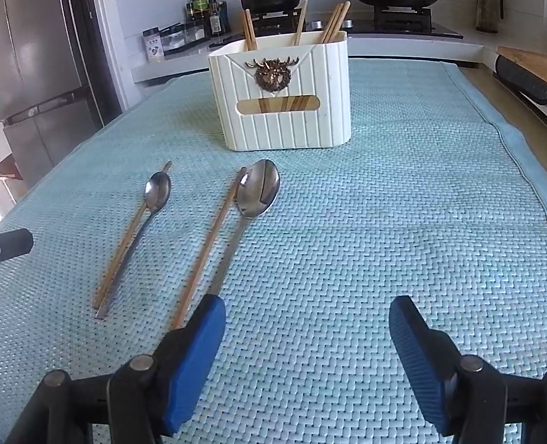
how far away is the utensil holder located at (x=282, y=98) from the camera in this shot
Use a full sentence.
The z-distance from the camera to the utensil holder located at (x=282, y=98) is 33.5 cm.
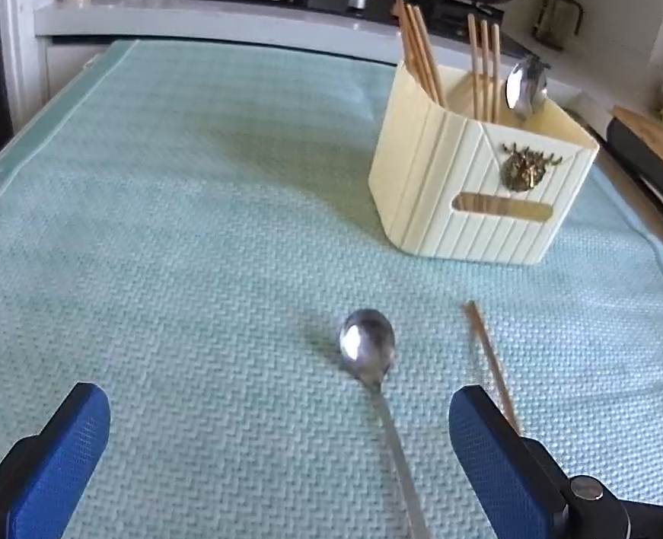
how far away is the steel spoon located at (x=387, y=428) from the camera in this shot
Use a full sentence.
The z-distance from the camera to the steel spoon located at (x=387, y=428) is 25.3 cm.
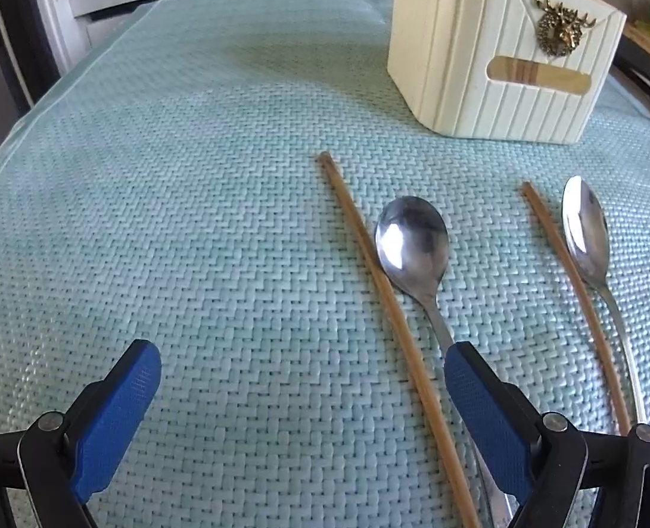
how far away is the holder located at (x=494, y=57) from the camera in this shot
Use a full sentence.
The z-distance from the camera to the holder located at (x=494, y=57) is 18.3 cm.
